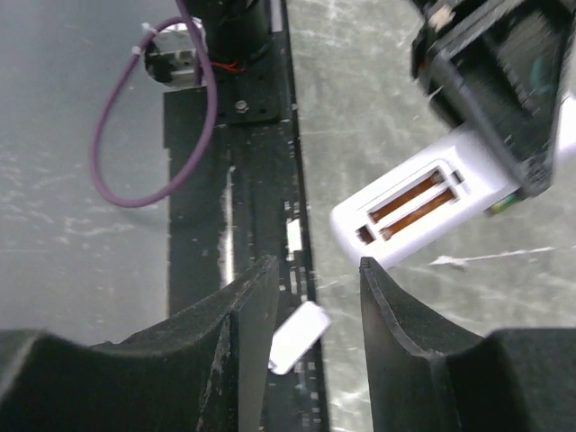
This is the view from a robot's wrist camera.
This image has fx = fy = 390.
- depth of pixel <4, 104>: 43 cm.
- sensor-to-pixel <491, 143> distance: 18 cm.
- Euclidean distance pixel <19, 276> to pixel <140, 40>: 26 cm.
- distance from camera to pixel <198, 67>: 42 cm.
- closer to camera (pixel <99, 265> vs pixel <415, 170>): Pixel <415, 170>.
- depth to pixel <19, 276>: 36 cm.
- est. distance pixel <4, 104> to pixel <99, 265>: 21 cm.
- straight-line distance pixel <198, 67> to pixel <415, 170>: 30 cm.
